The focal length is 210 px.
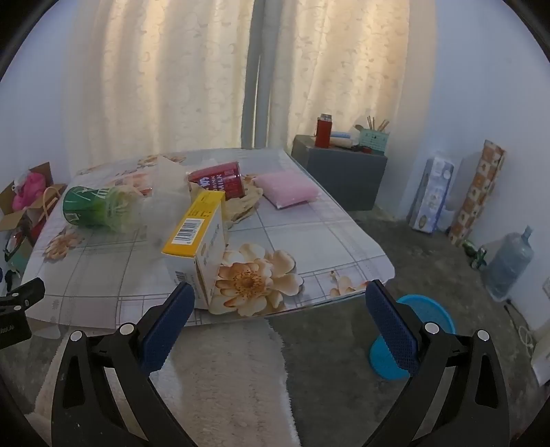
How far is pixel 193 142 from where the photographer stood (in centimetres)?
100.3

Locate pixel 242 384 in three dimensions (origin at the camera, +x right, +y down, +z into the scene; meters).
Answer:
(-0.032, 0.133, 0.139)

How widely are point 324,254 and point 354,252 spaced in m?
0.044

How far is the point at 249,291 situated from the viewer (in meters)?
0.204

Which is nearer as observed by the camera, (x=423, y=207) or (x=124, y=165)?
(x=124, y=165)

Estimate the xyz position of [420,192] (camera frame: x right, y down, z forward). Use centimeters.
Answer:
(89.2, -21.6, 112.4)

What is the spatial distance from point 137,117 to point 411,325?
1.273 meters

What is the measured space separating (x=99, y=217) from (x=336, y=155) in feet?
3.445

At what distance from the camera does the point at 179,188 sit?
21.1cm

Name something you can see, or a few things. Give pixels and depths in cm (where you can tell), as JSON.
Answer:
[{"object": "red milk carton", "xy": [220, 180], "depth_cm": 28.6}, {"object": "yellow-and-white cardboard carton", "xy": [198, 240], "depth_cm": 15.5}, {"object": "blue mesh plastic bin", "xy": [426, 313]}]

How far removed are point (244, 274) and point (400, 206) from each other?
1.322m

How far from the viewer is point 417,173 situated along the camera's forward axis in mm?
1104

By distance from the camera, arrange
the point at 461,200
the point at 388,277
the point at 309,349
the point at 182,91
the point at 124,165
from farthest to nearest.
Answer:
1. the point at 461,200
2. the point at 182,91
3. the point at 309,349
4. the point at 124,165
5. the point at 388,277

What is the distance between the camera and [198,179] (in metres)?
0.284

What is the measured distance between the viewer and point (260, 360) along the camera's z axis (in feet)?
0.540

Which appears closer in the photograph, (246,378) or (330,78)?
(246,378)

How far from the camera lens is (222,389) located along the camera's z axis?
13.0 cm

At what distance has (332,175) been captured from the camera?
1.105 metres
